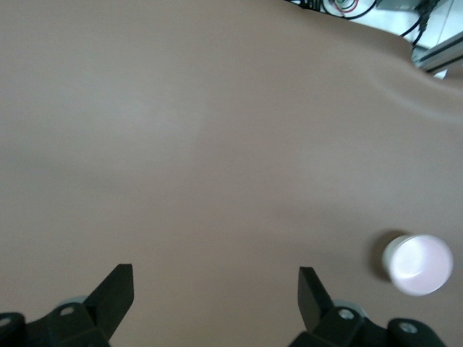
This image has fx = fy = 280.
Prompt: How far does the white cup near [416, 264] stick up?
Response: 50 mm

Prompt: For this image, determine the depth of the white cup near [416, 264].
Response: 560 mm

